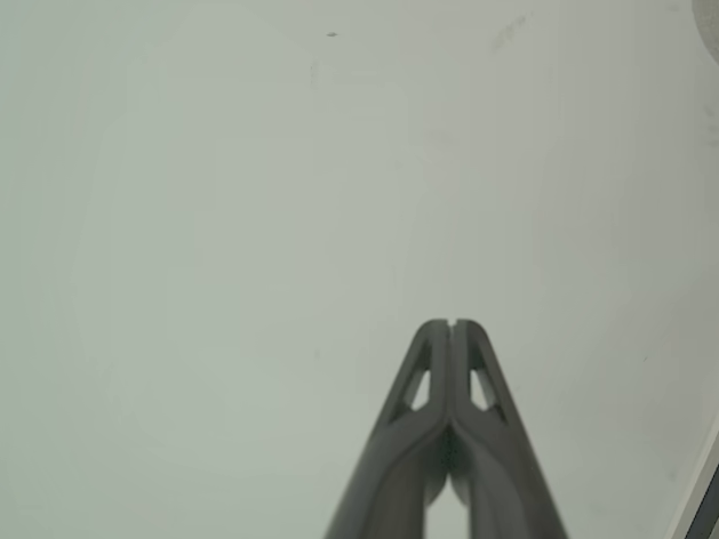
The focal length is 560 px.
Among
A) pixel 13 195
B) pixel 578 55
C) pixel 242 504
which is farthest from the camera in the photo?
pixel 242 504

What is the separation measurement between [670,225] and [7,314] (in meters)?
0.755

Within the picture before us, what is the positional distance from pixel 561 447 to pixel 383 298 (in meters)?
0.329

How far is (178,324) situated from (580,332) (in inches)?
18.69

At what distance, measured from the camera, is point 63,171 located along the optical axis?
24.20 inches

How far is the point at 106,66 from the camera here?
0.567 meters

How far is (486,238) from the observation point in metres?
0.607

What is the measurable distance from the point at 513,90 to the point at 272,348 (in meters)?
0.401

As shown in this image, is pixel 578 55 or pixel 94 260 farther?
pixel 94 260

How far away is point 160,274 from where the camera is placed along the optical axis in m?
0.659

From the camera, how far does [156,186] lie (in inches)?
24.21

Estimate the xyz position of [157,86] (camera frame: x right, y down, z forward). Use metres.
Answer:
(-0.189, -0.172, 0.571)

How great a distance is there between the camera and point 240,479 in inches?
30.88

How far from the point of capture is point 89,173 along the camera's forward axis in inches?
24.16

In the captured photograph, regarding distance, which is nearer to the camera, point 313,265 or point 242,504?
point 313,265

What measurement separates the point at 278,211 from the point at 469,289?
22.6cm

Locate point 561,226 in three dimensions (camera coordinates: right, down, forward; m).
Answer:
(0.219, -0.048, 0.593)

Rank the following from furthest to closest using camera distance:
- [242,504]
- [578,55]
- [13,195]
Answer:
1. [242,504]
2. [13,195]
3. [578,55]

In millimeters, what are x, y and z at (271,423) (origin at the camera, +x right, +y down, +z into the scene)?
(-115, 199, 739)

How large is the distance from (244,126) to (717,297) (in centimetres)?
56.7

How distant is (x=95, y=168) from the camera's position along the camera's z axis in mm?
611

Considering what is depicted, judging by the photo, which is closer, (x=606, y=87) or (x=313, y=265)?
(x=606, y=87)

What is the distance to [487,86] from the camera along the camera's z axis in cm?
54.4
